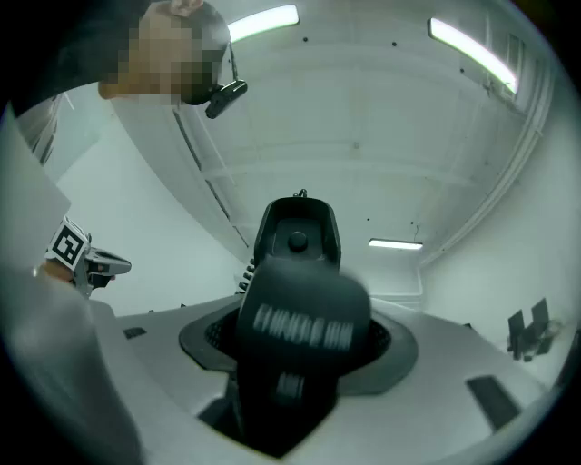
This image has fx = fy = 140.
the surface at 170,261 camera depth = 1.810m
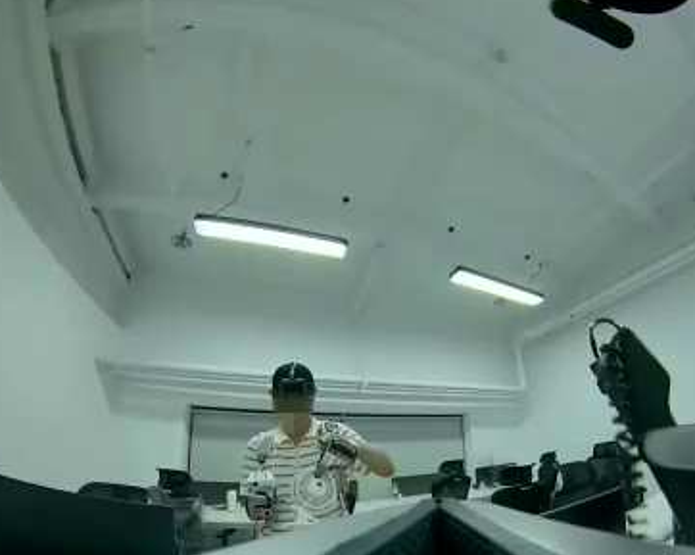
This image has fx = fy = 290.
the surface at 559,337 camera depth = 3.200m
